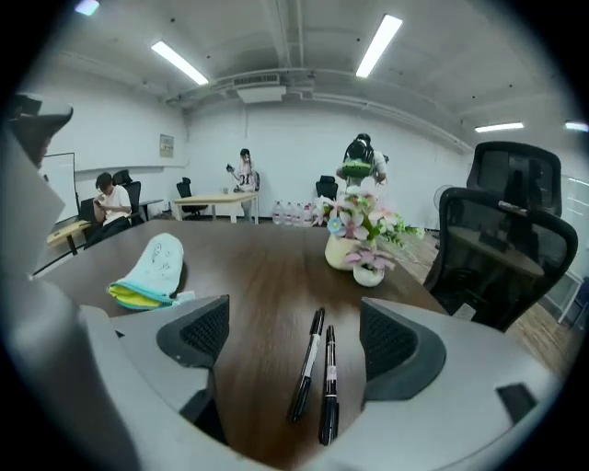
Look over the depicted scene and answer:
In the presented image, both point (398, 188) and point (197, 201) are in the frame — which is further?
point (398, 188)

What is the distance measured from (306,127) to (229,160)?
1976 millimetres

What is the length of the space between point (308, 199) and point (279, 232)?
9.219 feet

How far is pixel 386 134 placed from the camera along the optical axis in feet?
8.437

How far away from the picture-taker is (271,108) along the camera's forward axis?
8.454 feet

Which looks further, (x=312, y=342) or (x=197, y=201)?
(x=197, y=201)

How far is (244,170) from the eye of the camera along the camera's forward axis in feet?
8.148

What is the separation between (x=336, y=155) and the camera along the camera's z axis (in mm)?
2860

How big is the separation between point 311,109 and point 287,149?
3.636 feet

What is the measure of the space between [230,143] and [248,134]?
514mm

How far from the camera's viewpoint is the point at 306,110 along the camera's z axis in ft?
8.421

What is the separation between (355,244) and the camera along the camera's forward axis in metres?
0.282

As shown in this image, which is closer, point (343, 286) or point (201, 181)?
point (343, 286)

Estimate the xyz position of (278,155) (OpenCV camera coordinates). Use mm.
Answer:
(-385, -1764, 2945)

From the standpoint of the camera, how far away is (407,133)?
2485 millimetres

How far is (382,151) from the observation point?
2.720 meters

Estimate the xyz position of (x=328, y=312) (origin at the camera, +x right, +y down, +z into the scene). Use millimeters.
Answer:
(52, 125, 198)

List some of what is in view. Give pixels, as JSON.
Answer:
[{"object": "pencil pouch", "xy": [152, 271]}]
